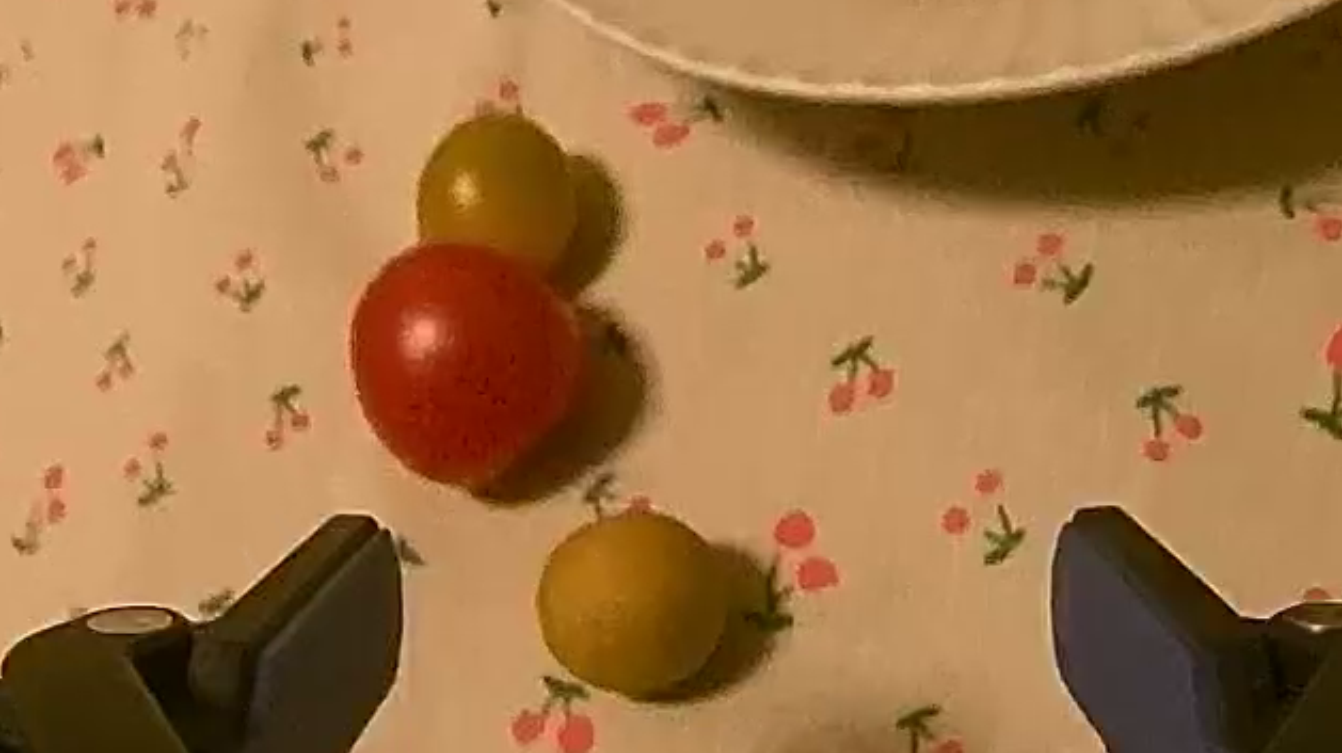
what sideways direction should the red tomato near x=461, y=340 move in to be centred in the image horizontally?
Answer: right
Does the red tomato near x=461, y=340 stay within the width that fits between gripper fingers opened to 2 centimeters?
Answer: no
